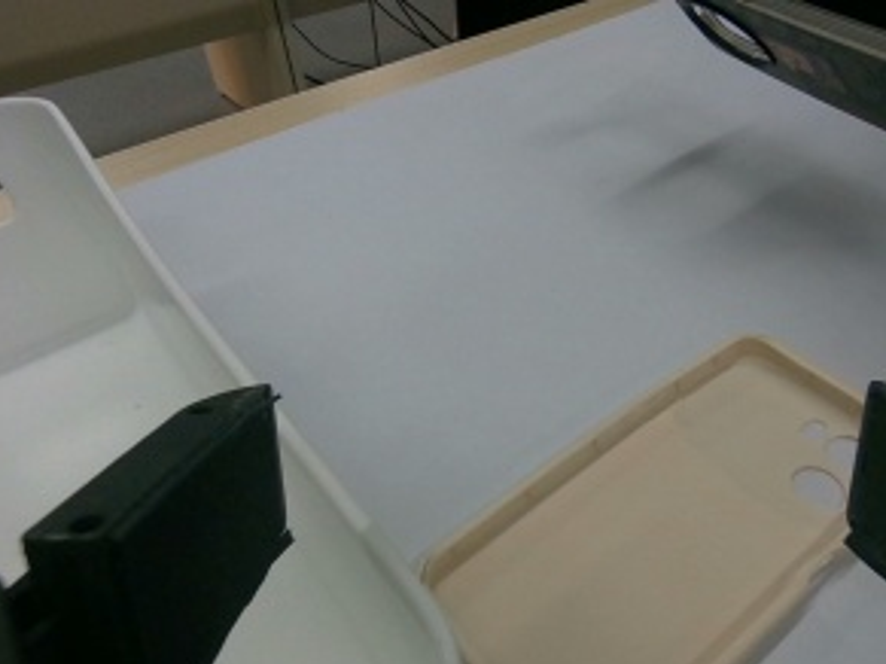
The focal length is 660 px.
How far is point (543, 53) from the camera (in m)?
0.513
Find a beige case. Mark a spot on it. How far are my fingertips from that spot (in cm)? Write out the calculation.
Where the fingertips would meet: at (570, 409), depth ≈ 11.4 cm
Beige case: at (625, 586), depth ≈ 20.4 cm
Forward = object depth − fingertip depth = 20.4 − 11.4 = 9.0 cm
Right of the fingertips ≈ 2.5 cm
Down from the fingertips ≈ 6.0 cm
Total distance = √(forward² + right² + down²) = √(9.0² + 2.5² + 6.0²) = 11.1 cm
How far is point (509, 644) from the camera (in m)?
0.192
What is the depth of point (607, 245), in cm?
33.3
